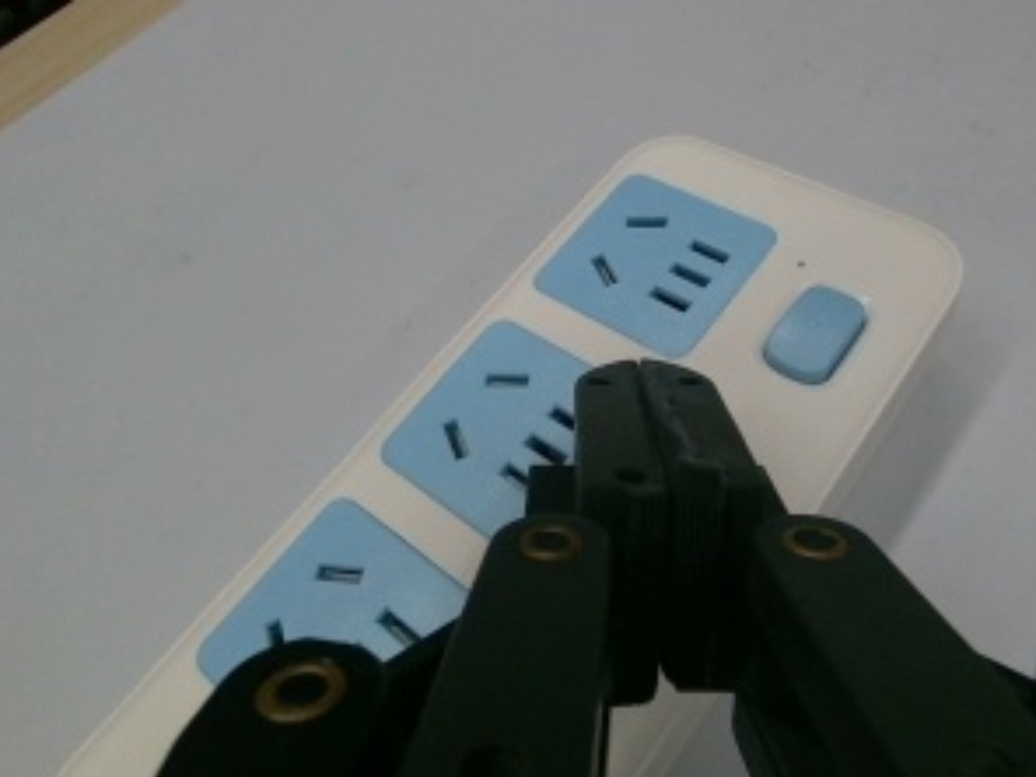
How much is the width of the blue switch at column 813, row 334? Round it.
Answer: 1 centimeter
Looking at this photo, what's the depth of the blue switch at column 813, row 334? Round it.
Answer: 13 centimeters
